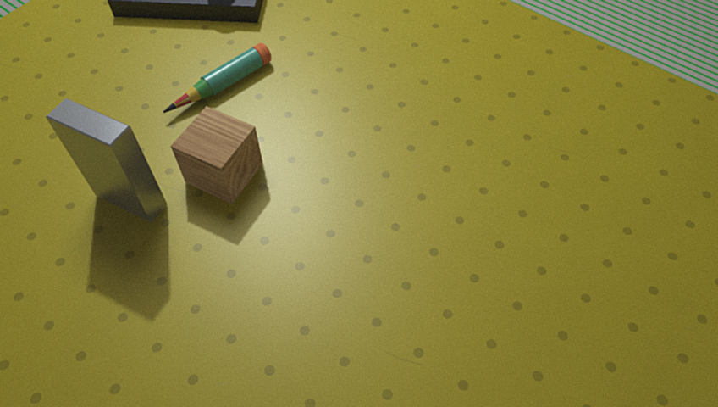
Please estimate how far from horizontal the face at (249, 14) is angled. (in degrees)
90°
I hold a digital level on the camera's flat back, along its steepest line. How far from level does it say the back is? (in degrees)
34°
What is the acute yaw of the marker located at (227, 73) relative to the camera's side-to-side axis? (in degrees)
43°
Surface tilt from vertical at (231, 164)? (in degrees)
1°
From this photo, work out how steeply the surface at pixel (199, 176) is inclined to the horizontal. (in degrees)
90°
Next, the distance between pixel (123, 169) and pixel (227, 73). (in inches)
5.1 inches
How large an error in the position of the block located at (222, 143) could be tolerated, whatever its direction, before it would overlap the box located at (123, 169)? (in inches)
0.8 inches
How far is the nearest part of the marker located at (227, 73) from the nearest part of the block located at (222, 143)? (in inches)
1.5 inches
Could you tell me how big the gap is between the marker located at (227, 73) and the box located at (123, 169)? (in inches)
2.3 inches
